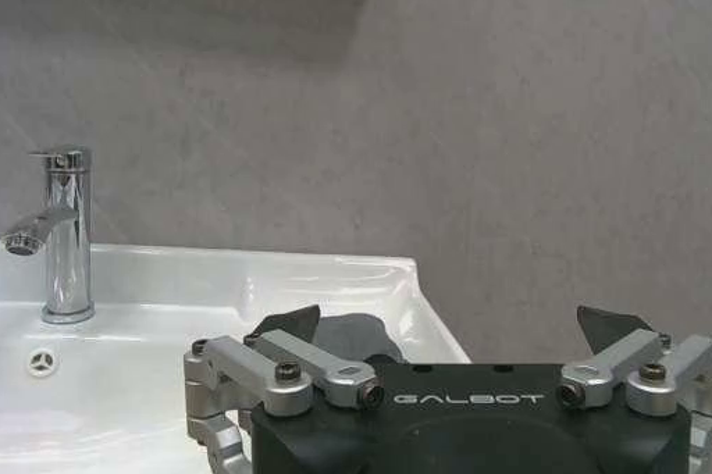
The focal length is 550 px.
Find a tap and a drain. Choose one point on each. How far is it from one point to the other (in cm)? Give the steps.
Tap: pixel (60, 228), depth ≈ 57.6 cm
Drain: pixel (42, 360), depth ≈ 55.2 cm
Offset across the image ≈ 13.4 cm
Depth offset = 57.6 − 55.2 = 2.4 cm
Total distance = √(offset across the image² + depth offset²) = √(13.4² + 2.4²) = 13.6 cm
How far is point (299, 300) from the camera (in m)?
0.68
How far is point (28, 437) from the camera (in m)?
0.54
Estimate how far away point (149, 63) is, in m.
0.66
